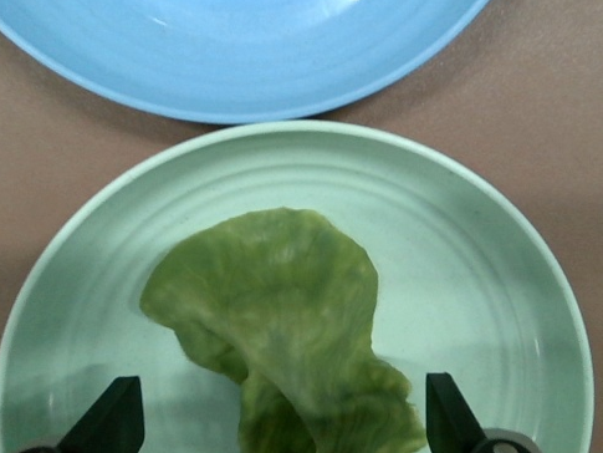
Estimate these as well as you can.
Operator: Of the lettuce near (x=290, y=335) and point (x=418, y=397), which lies nearer to the camera?
(A) the lettuce near (x=290, y=335)
(B) point (x=418, y=397)
Robot: A
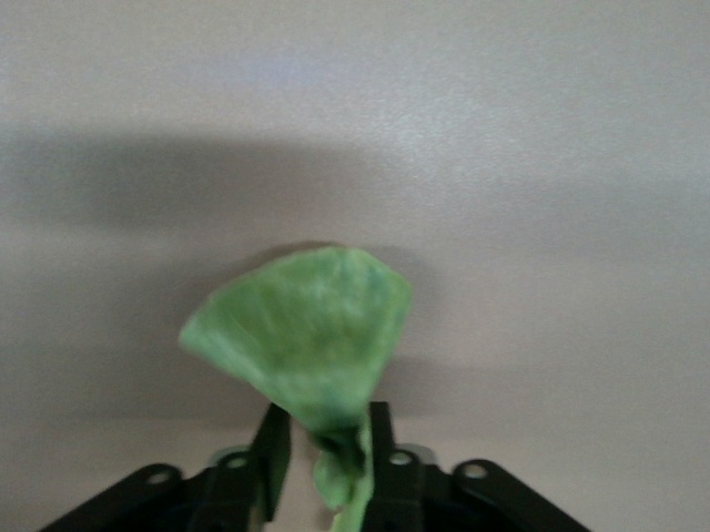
Operator: Of point (x=652, y=323) and the lettuce near (x=301, y=334), which lies nearer to the camera?
(A) the lettuce near (x=301, y=334)
(B) point (x=652, y=323)
Robot: A
